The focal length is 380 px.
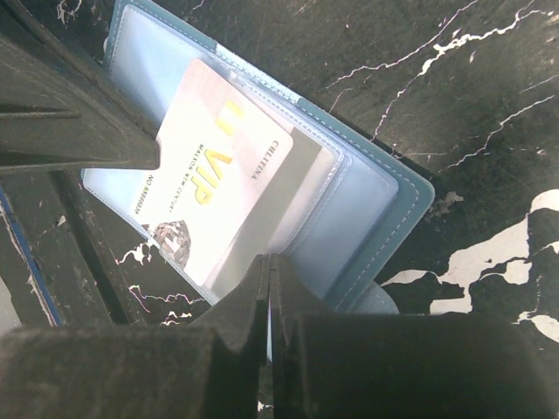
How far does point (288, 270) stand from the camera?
12.1 centimetres

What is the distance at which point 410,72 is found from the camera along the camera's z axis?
11.9 centimetres

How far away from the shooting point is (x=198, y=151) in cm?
15.5

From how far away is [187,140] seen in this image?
156 millimetres

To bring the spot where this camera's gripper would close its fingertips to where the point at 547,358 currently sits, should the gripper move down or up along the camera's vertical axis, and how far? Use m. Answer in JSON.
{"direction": "down", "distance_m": 0.025}

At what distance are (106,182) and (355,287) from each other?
134mm

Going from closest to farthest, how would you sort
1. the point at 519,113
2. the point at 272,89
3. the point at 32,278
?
the point at 519,113 → the point at 272,89 → the point at 32,278

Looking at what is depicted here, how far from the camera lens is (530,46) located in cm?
10.2

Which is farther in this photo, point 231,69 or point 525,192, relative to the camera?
point 231,69

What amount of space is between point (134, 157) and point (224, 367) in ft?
0.458

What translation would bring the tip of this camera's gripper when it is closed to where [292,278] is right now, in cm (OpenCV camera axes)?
(0.7, 0.0, -3.7)

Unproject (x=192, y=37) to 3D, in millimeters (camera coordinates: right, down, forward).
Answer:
(-35, -69, 153)

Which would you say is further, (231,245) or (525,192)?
(231,245)

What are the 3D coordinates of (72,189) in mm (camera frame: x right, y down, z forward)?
(-130, -12, 236)

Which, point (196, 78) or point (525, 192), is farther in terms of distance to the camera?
point (196, 78)

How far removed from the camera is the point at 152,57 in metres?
0.158

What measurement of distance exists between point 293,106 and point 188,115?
0.045 meters

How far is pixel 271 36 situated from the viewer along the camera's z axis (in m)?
0.141

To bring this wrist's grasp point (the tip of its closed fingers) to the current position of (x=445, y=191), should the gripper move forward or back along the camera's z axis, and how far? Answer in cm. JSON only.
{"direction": "back", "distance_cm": 2.8}

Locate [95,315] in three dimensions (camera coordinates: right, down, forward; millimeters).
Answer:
(-123, 71, 251)

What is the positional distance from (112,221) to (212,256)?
0.084m

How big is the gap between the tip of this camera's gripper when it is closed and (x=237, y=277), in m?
0.020

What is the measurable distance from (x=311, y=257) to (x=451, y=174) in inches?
2.16

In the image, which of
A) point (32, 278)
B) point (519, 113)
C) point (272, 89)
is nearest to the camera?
point (519, 113)

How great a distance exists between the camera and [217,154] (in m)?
0.150

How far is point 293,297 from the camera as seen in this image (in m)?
0.096

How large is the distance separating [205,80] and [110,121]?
0.140 ft
